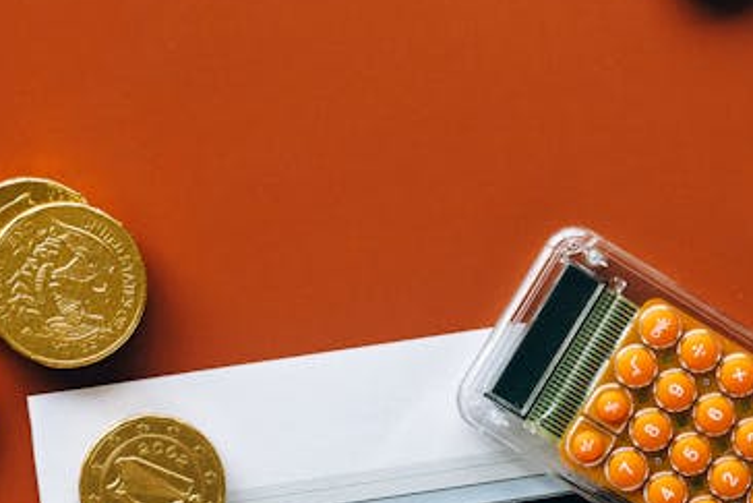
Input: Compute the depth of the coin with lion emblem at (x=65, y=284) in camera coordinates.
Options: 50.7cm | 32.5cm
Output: 50.7cm
